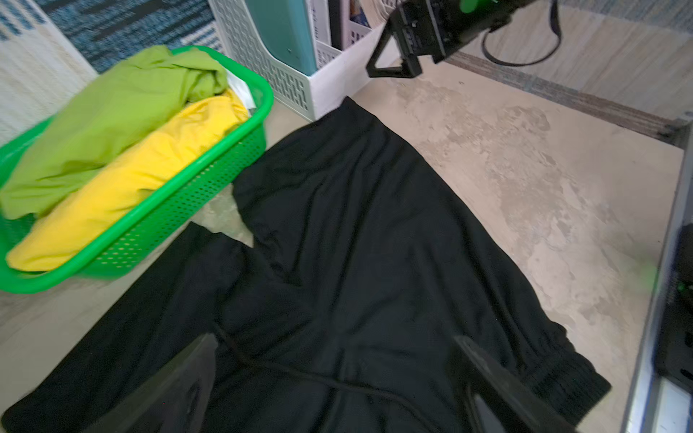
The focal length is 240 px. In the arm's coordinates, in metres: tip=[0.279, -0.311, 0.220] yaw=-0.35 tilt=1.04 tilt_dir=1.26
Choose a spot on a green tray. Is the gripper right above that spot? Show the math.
Green tray: pixel (107, 259)
Going straight down, the gripper lands at: (354, 367)
Error right in the picture ≈ -0.286 m
Error up in the picture ≈ 0.103 m
Picture right, in the arm's axes = (cos(yaw), sin(yaw)) = (cos(-0.35), sin(-0.35)) = (0.939, -0.343)
Picture up, in the arm's axes = (-sin(yaw), cos(yaw)) = (0.343, 0.939)
Move = error right × picture right + error up × picture up = -0.286 × (0.939, -0.343) + 0.103 × (0.343, 0.939) = (-0.233, 0.195) m
Goal = tip + move = (0.279, -0.311) + (-0.233, 0.195) = (0.046, -0.116) m
Distance to move = √((-0.233)² + 0.195²) = 0.304 m
Lined up (within 0.02 m)? 0.304 ≥ 0.02, so no
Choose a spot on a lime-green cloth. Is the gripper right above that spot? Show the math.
Lime-green cloth: pixel (145, 89)
Going straight down, the gripper lands at: (354, 367)
Error right in the picture ≈ -0.252 m
Error up in the picture ≈ 0.285 m
Picture right, in the arm's axes = (cos(yaw), sin(yaw)) = (cos(-0.35), sin(-0.35)) = (0.939, -0.343)
Picture up, in the arm's axes = (-sin(yaw), cos(yaw)) = (0.343, 0.939)
Move = error right × picture right + error up × picture up = -0.252 × (0.939, -0.343) + 0.285 × (0.343, 0.939) = (-0.139, 0.354) m
Goal = tip + move = (0.279, -0.311) + (-0.139, 0.354) = (0.140, 0.043) m
Distance to move = √((-0.139)² + 0.354²) = 0.380 m
Lined up (within 0.02 m)? 0.380 ≥ 0.02, so no
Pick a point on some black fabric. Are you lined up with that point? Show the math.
Black fabric: pixel (374, 271)
Going straight down, the gripper lands at: (354, 367)
Error right in the picture ≈ 0.029 m
Error up in the picture ≈ 0.099 m
Picture right, in the arm's axes = (cos(yaw), sin(yaw)) = (cos(-0.35), sin(-0.35)) = (0.939, -0.343)
Picture up, in the arm's axes = (-sin(yaw), cos(yaw)) = (0.343, 0.939)
Move = error right × picture right + error up × picture up = 0.029 × (0.939, -0.343) + 0.099 × (0.343, 0.939) = (0.061, 0.083) m
Goal = tip + move = (0.279, -0.311) + (0.061, 0.083) = (0.340, -0.228) m
Distance to move = √(0.061² + 0.083²) = 0.103 m
Lined up (within 0.02 m)? 0.103 ≥ 0.02, so no
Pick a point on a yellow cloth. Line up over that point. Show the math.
Yellow cloth: pixel (152, 161)
Going straight down, the gripper lands at: (354, 367)
Error right in the picture ≈ -0.229 m
Error up in the picture ≈ 0.195 m
Picture right, in the arm's axes = (cos(yaw), sin(yaw)) = (cos(-0.35), sin(-0.35)) = (0.939, -0.343)
Picture up, in the arm's axes = (-sin(yaw), cos(yaw)) = (0.343, 0.939)
Move = error right × picture right + error up × picture up = -0.229 × (0.939, -0.343) + 0.195 × (0.343, 0.939) = (-0.148, 0.262) m
Goal = tip + move = (0.279, -0.311) + (-0.148, 0.262) = (0.131, -0.049) m
Distance to move = √((-0.148)² + 0.262²) = 0.301 m
Already lined up (within 0.02 m)? 0.301 ≥ 0.02, so no
